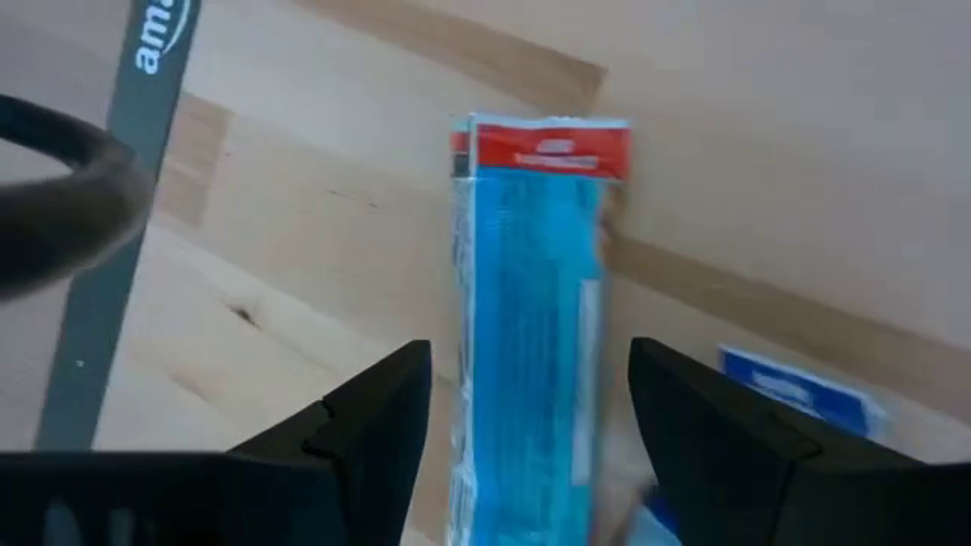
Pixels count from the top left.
- Could you tell me the side and height adjustment to line the gripper up with the light blue granola bar near x=522, y=304?
- left 0.003 m, up 0.014 m
- For this image, determine the depth of the light blue granola bar near x=522, y=304.
- 0.106 m
